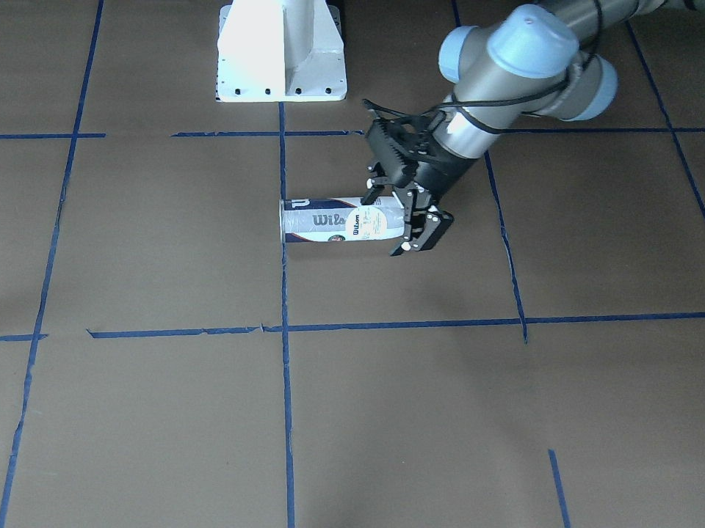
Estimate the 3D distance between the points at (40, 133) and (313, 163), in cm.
52.6
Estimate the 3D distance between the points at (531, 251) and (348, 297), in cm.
34.7
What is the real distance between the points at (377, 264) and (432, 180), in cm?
29.8
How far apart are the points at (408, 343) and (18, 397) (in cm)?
61.2
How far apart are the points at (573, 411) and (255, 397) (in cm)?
50.0
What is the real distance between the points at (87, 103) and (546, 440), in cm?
102.8
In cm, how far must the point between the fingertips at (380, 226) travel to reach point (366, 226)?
12.9
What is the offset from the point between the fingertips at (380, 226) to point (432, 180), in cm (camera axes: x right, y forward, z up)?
4.8, -11.5, 4.6
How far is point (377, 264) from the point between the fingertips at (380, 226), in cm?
17.2
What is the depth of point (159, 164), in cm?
95.5
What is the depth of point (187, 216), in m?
0.912
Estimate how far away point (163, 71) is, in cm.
104.8
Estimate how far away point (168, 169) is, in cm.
94.9
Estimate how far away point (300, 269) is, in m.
0.879
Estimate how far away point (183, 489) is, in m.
0.728
